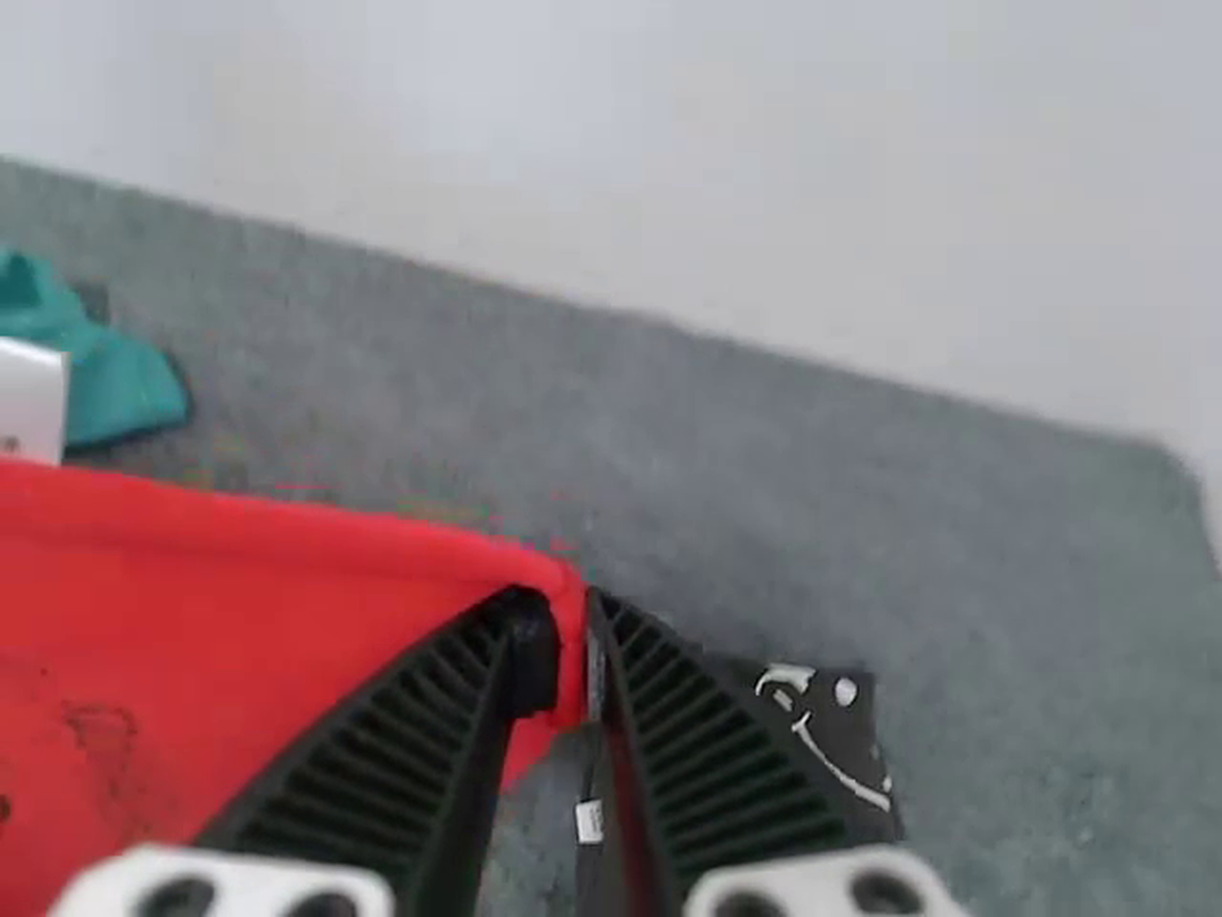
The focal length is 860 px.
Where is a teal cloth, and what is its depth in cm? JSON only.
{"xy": [96, 365], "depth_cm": 39.6}
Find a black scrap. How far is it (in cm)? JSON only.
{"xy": [821, 717], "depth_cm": 40.1}
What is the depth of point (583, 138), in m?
0.47
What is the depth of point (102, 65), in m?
0.45
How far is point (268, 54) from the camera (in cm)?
43.8
